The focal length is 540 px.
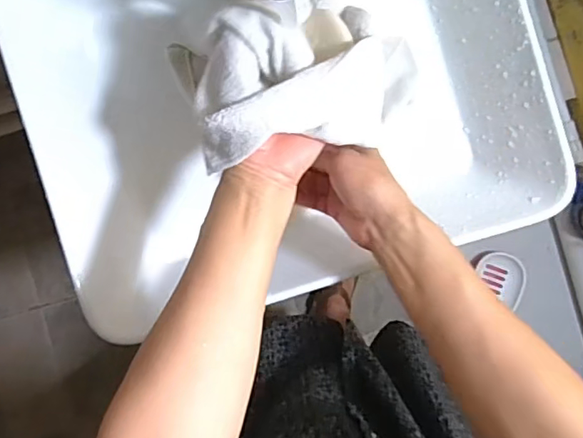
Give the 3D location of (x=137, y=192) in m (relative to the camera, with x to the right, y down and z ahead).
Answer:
(-0.171, -0.031, 0.582)

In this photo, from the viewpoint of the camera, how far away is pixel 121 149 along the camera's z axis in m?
0.57

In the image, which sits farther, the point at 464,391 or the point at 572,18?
the point at 572,18

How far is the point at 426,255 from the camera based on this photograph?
0.41 metres

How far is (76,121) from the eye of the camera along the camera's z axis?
1.703 feet

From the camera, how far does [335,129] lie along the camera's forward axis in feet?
1.38

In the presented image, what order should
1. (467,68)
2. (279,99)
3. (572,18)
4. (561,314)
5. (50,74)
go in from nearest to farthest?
(279,99), (50,74), (467,68), (572,18), (561,314)

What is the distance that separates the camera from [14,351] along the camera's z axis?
4.242 ft

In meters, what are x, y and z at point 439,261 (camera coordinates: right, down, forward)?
(0.109, 0.029, 0.412)

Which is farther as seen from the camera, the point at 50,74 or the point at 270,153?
the point at 50,74

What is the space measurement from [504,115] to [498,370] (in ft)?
0.89

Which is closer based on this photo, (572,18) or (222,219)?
(222,219)

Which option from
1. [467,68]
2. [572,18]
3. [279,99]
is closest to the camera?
[279,99]

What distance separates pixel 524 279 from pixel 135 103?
0.96 meters

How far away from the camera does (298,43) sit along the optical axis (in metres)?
0.40

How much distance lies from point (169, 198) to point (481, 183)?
0.33 m

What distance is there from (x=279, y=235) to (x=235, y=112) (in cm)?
9.7

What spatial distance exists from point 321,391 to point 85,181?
43.8 centimetres

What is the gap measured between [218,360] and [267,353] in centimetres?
56.4

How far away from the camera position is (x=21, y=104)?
47.1 centimetres

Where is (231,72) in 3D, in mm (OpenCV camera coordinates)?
(-46, -112, 394)

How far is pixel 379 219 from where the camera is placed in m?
0.43

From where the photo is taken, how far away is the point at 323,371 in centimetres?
82.4
